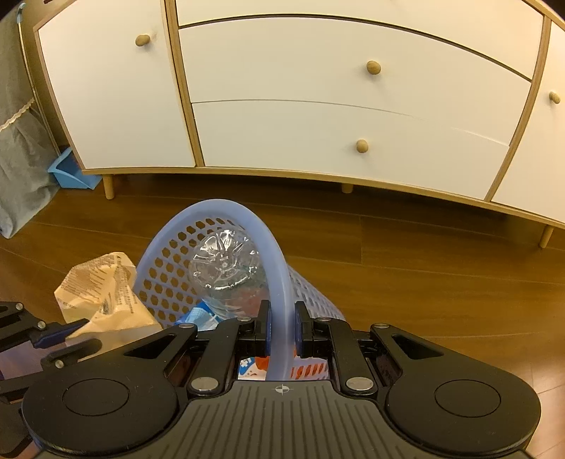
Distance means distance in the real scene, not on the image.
The distance separating pixel 288,45 and pixel 267,70 is roughly 5.1 cm.
Pixel 437,147 lies at roughly 36.8 cm from the camera.
In the real scene, pixel 313,174 and pixel 168,57 are separated by 34.5 cm, point to point.
Checking pixel 130,127 against pixel 288,45, the one with less depth is pixel 288,45.
Relative to the camera, pixel 145,159 sits at a depth of 50.0 cm.
Measured from the camera, pixel 313,174 is 45.9 cm away.
The image puts pixel 168,57 at a depth of 33.6 cm.
In camera coordinates, pixel 267,70 has a depth of 31.9 cm.
